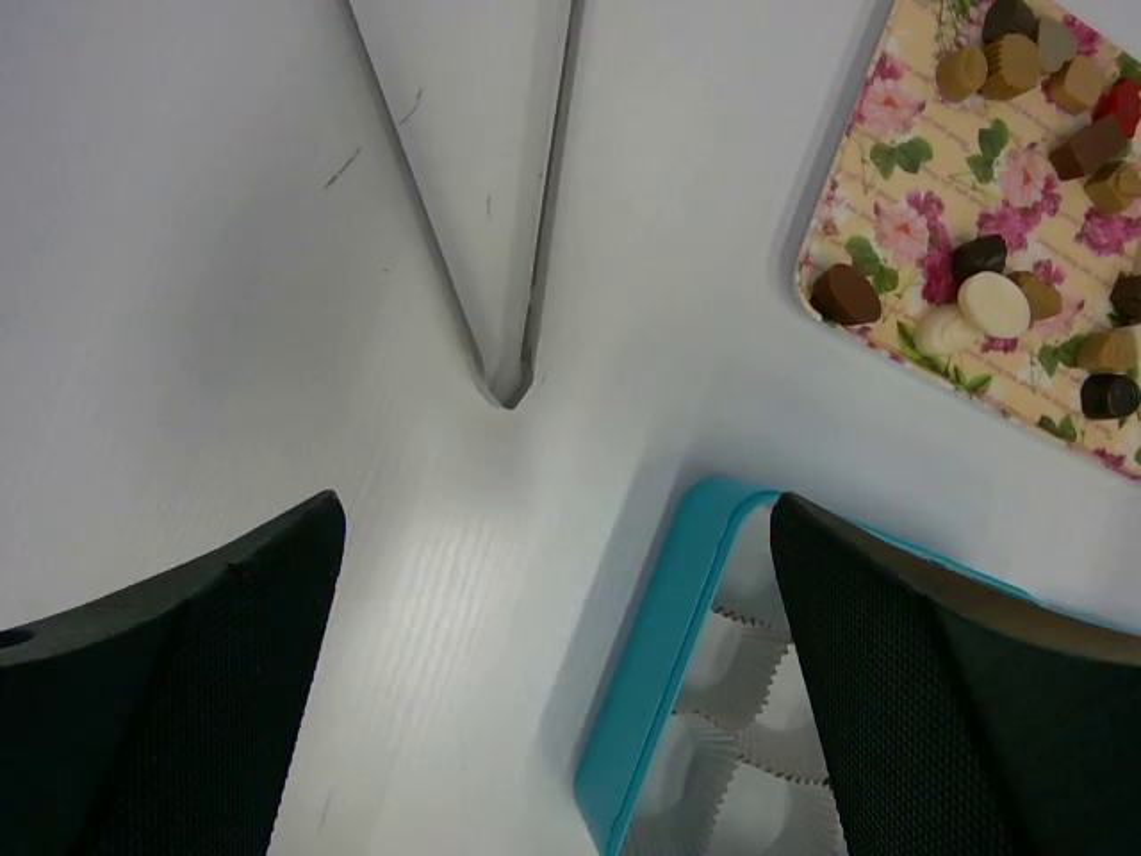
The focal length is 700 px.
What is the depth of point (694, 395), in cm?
34.6
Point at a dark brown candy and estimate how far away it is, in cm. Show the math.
Position in the image: (845, 298)
Opposite edges: (822, 274), (870, 322)
Apparent size = √((870 - 822)² + (322 - 274)²) = 68 px
Actual size ≈ 3.4 cm
Depth = focal length · actual size / apparent size = 700 · 3.4 / 68 = 35.0 cm
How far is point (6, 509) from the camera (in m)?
0.277
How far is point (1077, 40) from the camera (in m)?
0.380
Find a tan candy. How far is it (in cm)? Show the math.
Position in the image: (960, 72)
Opposite edges: (952, 52), (972, 93)
Apparent size = √((972 - 952)² + (93 - 52)²) = 46 px
Actual size ≈ 2.4 cm
Depth = focal length · actual size / apparent size = 700 · 2.4 / 46 = 36.5 cm
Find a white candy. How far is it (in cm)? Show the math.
Position in the image: (992, 302)
Opposite edges: (976, 326), (1016, 286)
Apparent size = √((1016 - 976)² + (326 - 286)²) = 57 px
Actual size ≈ 2.9 cm
Depth = focal length · actual size / apparent size = 700 · 2.9 / 57 = 35.6 cm
